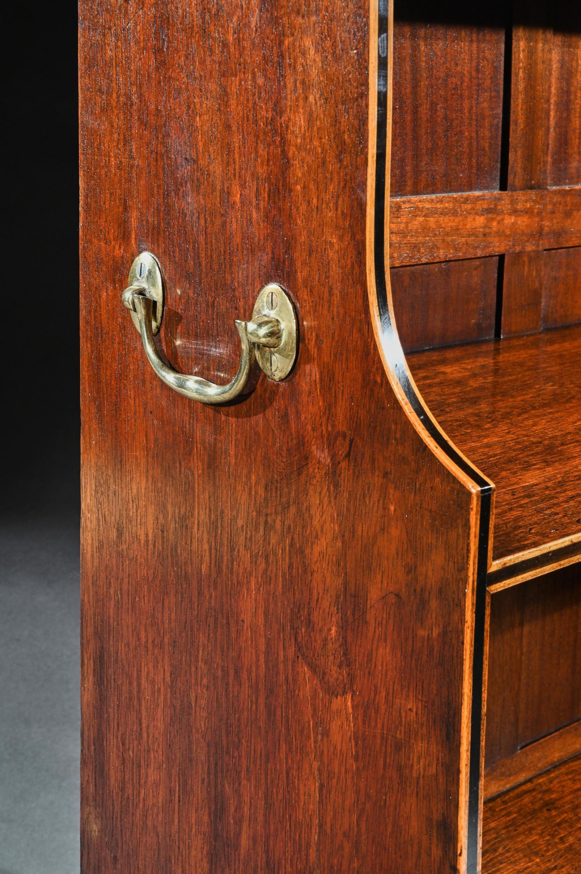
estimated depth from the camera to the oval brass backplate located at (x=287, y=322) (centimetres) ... 87.7
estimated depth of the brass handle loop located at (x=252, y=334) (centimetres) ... 87.9
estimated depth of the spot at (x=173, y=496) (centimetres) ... 97.0
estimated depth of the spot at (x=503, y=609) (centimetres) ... 131.3
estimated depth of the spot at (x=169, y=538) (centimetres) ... 98.0
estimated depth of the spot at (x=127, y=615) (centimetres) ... 101.9
